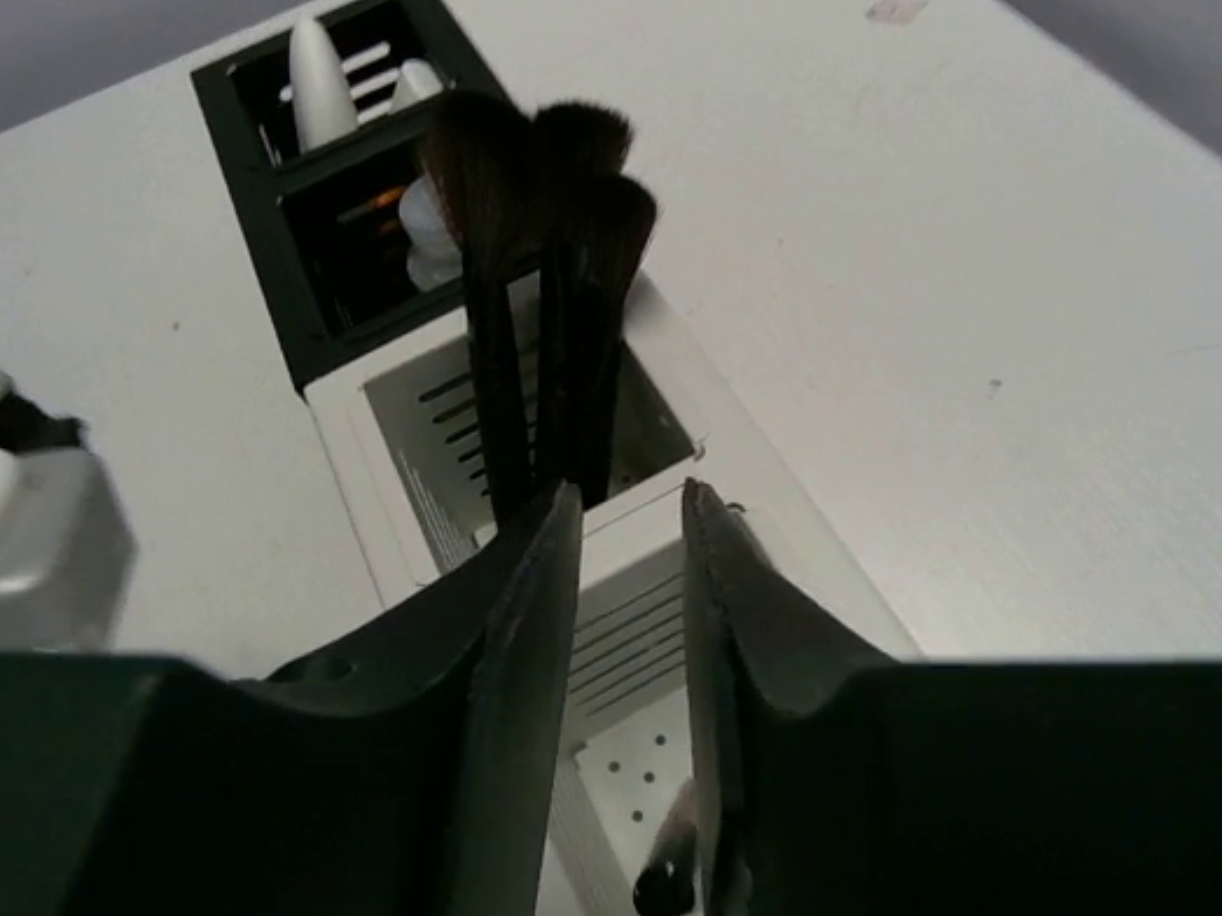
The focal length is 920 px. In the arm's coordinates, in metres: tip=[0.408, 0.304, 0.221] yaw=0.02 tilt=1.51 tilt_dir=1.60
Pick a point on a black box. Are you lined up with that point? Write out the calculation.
Black box: pixel (251, 110)
Going straight down, the gripper lands at: (726, 796)
Error right in the image ≈ -0.178 m
Error up in the image ≈ 0.239 m
Image right, in the arm's axes = (cos(yaw), sin(yaw)) = (cos(0.02), sin(0.02)) = (1.000, 0.020)
Image up, in the arm's axes = (-sin(yaw), cos(yaw)) = (-0.020, 1.000)
Move = error right · image right + error up · image up = -0.178 · (1.000, 0.020) + 0.239 · (-0.020, 1.000) = (-0.183, 0.235) m
New position = tip + move = (0.408, 0.304) + (-0.183, 0.235) = (0.225, 0.539) m
Length of the move = √((-0.183)² + 0.235²) = 0.298 m
Lined up (within 0.02 m)? 0.298 ≥ 0.02, so no
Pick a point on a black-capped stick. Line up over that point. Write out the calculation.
Black-capped stick: pixel (664, 884)
Going straight down, the gripper lands at: (726, 796)
Error right in the image ≈ -0.005 m
Error up in the image ≈ -0.044 m
Image right, in the arm's axes = (cos(yaw), sin(yaw)) = (cos(0.02), sin(0.02)) = (1.000, 0.020)
Image up, in the arm's axes = (-sin(yaw), cos(yaw)) = (-0.020, 1.000)
Move = error right · image right + error up · image up = -0.005 · (1.000, 0.020) + (-0.044) · (-0.020, 1.000) = (-0.004, -0.044) m
New position = tip + move = (0.408, 0.304) + (-0.004, -0.044) = (0.404, 0.260) m
Length of the move = √((-0.004)² + (-0.044)²) = 0.044 m
Lined up to begin with (within 0.02 m)? 0.044 ≥ 0.02, so no
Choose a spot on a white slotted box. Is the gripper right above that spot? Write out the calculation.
White slotted box: pixel (391, 463)
Going straight down, the gripper lands at: (726, 796)
Error right in the image ≈ -0.081 m
Error up in the image ≈ 0.059 m
Image right, in the arm's axes = (cos(yaw), sin(yaw)) = (cos(0.02), sin(0.02)) = (1.000, 0.020)
Image up, in the arm's axes = (-sin(yaw), cos(yaw)) = (-0.020, 1.000)
Move = error right · image right + error up · image up = -0.081 · (1.000, 0.020) + 0.059 · (-0.020, 1.000) = (-0.082, 0.057) m
New position = tip + move = (0.408, 0.304) + (-0.082, 0.057) = (0.326, 0.361) m
Length of the move = √((-0.082)² + 0.057²) = 0.100 m
Lined up (within 0.02 m)? 0.100 ≥ 0.02, so no
